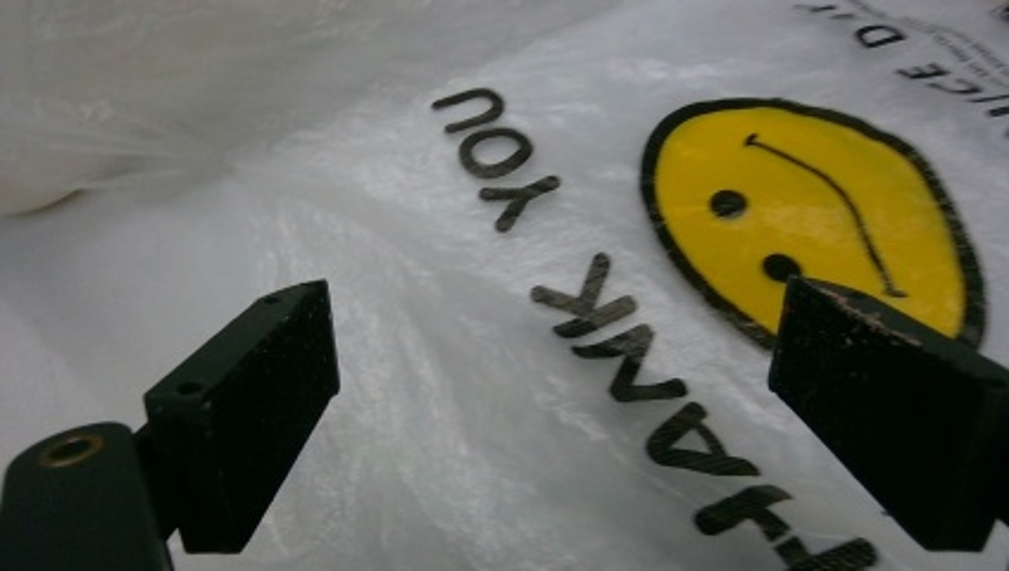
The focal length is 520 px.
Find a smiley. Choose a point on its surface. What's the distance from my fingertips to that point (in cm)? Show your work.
Where the fingertips would meet: pixel (544, 315), depth: about 11.2 cm
Smiley: pixel (810, 215), depth: about 18.2 cm
Ahead = object depth - fingertip depth = 18.2 - 11.2 = 7.0 cm
Right of the fingertips: about 10.0 cm
Down from the fingertips: about -3.1 cm
Straight-line distance = sqrt(ahead^2 + right^2 + down^2) = sqrt(7.0^2 + 10.0^2 + (-3.1)^2) = 12.6 cm
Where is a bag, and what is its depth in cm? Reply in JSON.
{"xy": [477, 393], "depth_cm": 15.2}
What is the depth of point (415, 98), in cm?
23.7
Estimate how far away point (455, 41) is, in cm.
25.8
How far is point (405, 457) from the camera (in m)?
0.143
